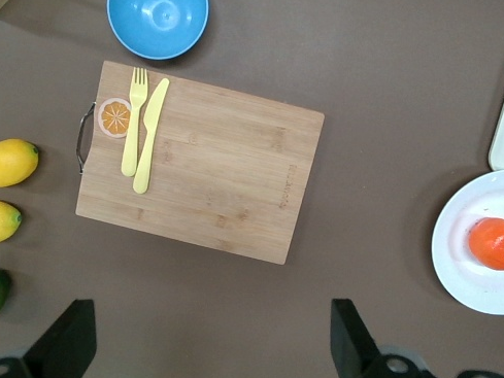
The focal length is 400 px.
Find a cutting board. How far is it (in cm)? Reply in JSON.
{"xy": [234, 151], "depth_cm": 58.3}
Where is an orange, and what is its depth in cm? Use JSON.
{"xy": [498, 242], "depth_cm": 56.4}
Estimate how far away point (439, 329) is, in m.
0.633
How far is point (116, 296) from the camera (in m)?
0.633
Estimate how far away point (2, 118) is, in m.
0.599
